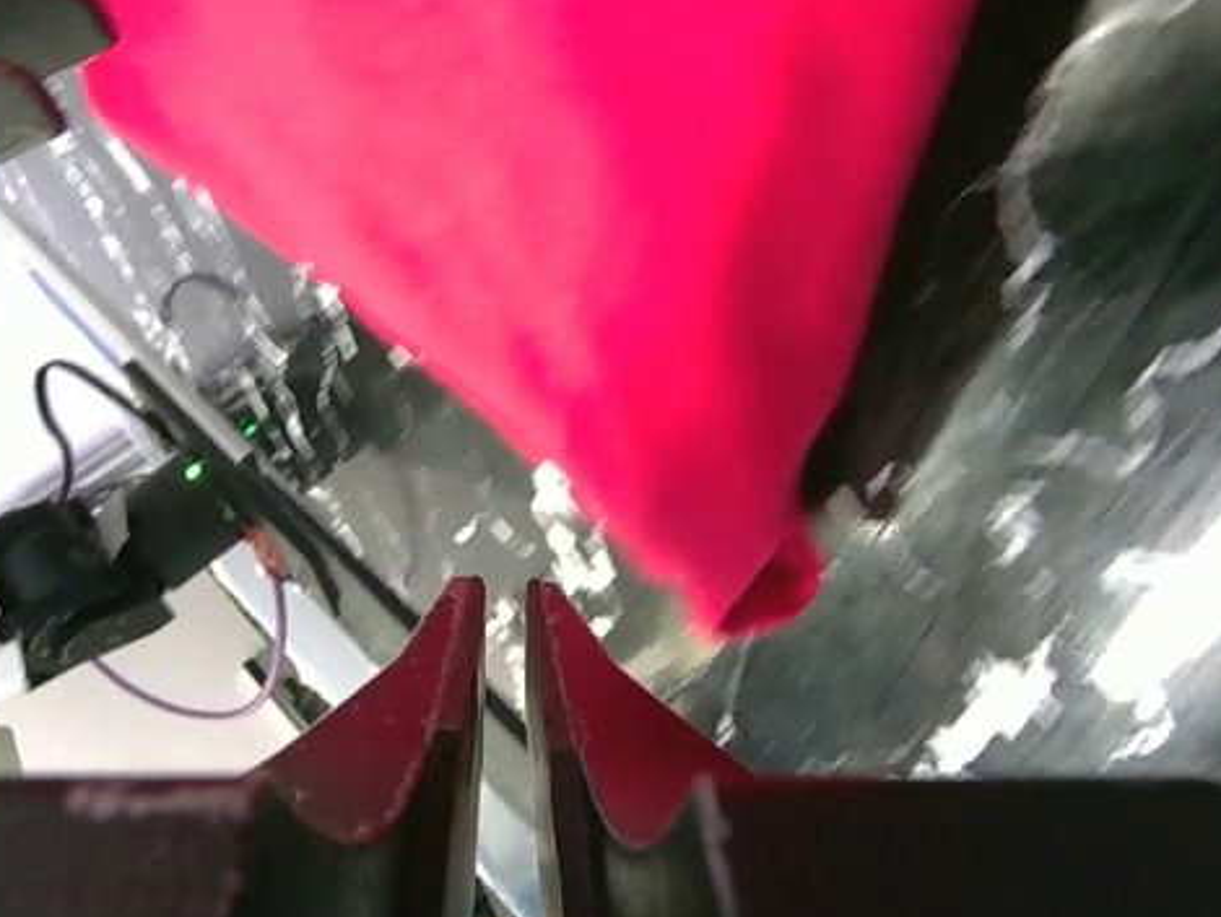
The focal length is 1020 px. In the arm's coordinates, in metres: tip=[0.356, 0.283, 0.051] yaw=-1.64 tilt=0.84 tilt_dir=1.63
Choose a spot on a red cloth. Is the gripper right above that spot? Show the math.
Red cloth: pixel (583, 97)
Where the gripper would land: (714, 419)
Gap right in the picture ≈ -0.018 m
Gap up in the picture ≈ 0.060 m
Picture right, in the arm's axes = (cos(yaw), sin(yaw)) = (cos(-1.64), sin(-1.64)) = (-0.069, -0.998)
Picture up, in the arm's axes = (-sin(yaw), cos(yaw)) = (0.998, -0.069)
Move = gap right * picture right + gap up * picture up = -0.018 * (-0.069, -0.998) + 0.060 * (0.998, -0.069) = (0.061, 0.014) m
Goal = tip + move = (0.356, 0.283) + (0.061, 0.014) = (0.417, 0.297) m
Length of the move = sqrt(0.061^2 + 0.014^2) = 0.063 m
Lined up (within 0.02 m)? 0.063 >= 0.02, so no
